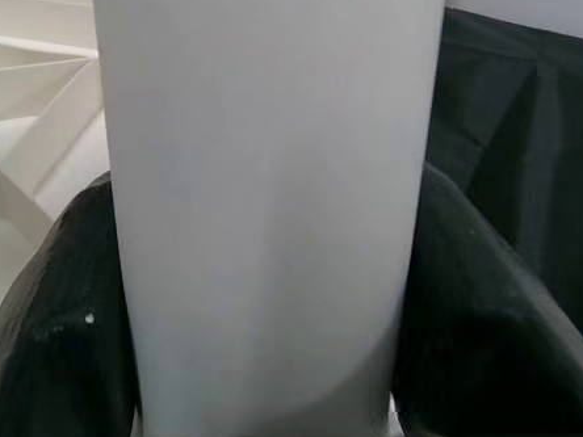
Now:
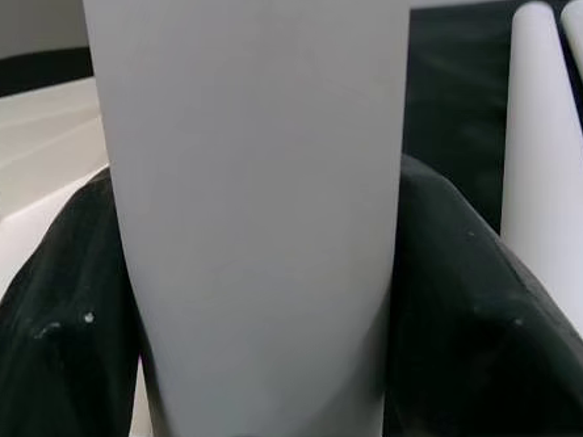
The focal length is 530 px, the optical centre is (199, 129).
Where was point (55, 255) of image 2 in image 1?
on the gripper
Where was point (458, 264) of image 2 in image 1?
on the gripper
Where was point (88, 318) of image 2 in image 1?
on the gripper
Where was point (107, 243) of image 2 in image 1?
on the gripper
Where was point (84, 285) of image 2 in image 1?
on the gripper
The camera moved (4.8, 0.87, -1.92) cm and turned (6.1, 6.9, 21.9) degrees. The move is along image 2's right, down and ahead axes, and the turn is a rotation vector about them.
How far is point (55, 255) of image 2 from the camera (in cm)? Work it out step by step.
Match in image 1: it moves with the camera, so can't triangulate
Depth by eye ≈ 6.4 cm
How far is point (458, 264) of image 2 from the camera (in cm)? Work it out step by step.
Match in image 1: it moves with the camera, so can't triangulate
Depth by eye ≈ 5.7 cm
